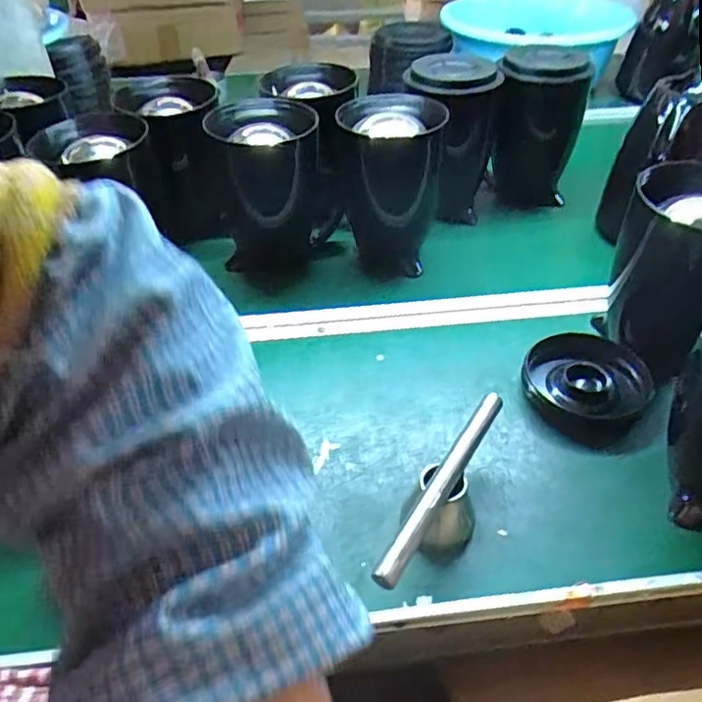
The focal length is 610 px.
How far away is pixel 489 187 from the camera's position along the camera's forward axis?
99.3 cm

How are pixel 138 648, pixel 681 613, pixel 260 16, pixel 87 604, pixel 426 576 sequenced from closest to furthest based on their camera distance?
pixel 138 648
pixel 87 604
pixel 426 576
pixel 681 613
pixel 260 16

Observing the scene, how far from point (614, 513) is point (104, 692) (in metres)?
0.47

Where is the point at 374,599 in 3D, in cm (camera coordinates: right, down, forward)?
(1.8, 19.5, 47.8)

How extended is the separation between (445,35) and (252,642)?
4.272 feet

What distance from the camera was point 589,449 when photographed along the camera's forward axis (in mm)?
586

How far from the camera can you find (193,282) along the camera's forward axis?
0.24 metres

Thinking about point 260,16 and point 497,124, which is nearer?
point 497,124

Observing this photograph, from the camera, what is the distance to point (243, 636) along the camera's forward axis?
18.8 cm

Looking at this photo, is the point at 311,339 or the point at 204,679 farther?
the point at 311,339

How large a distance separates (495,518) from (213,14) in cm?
160.8

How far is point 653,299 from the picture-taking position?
2.030 ft

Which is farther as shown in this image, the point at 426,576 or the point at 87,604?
the point at 426,576

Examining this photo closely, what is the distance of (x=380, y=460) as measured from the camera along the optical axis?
57.1 cm

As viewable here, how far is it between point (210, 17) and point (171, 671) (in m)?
1.78

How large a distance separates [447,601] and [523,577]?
66 mm

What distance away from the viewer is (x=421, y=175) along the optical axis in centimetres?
75.6

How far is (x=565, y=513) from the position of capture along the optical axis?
1.731ft

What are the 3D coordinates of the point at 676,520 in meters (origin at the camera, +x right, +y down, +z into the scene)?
(0.277, 0.144, 0.519)

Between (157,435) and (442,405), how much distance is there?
0.45m

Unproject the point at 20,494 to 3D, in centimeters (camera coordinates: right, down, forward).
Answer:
(-10.6, 4.6, 19.5)

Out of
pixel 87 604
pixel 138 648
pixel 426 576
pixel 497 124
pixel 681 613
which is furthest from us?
pixel 497 124

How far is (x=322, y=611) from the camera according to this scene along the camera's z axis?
208mm
